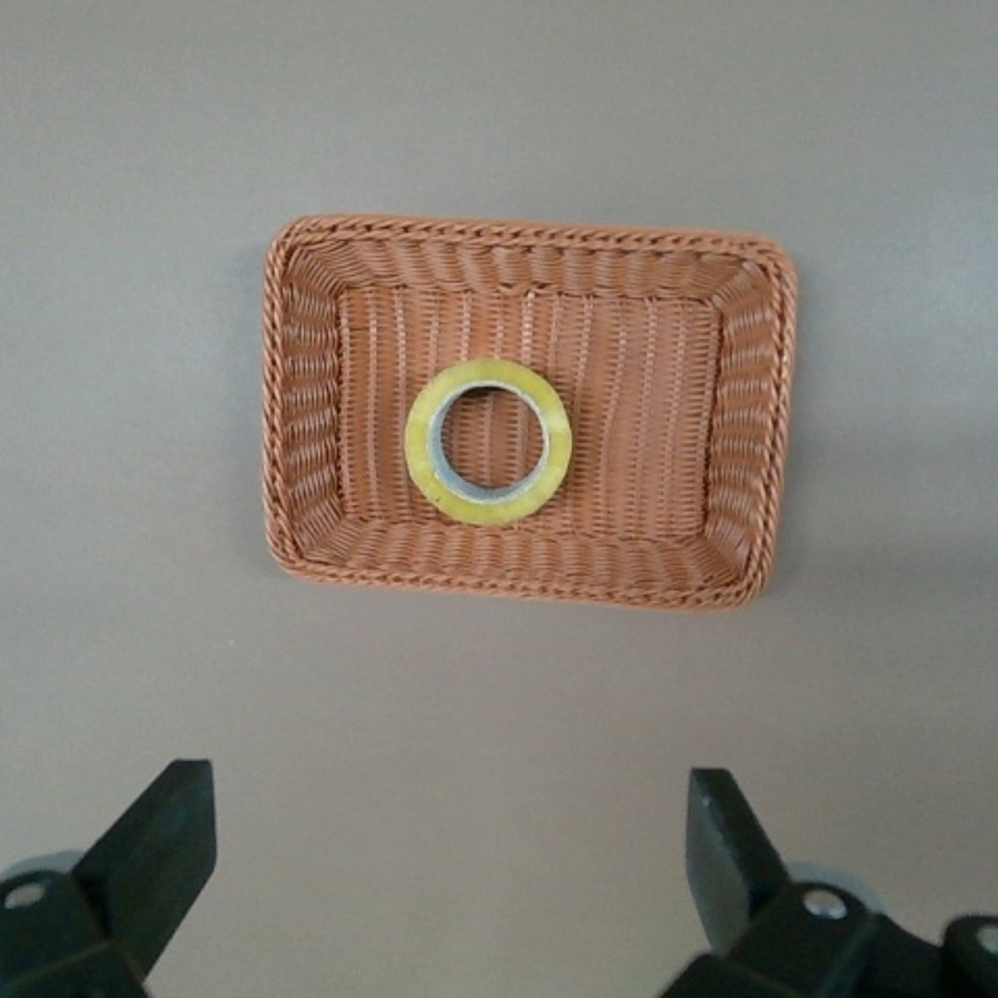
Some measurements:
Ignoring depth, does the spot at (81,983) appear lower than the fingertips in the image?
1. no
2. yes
2
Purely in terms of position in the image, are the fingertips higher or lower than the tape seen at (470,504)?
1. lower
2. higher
1
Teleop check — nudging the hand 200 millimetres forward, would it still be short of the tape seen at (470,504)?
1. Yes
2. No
1
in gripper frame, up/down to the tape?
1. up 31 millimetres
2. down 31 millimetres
1
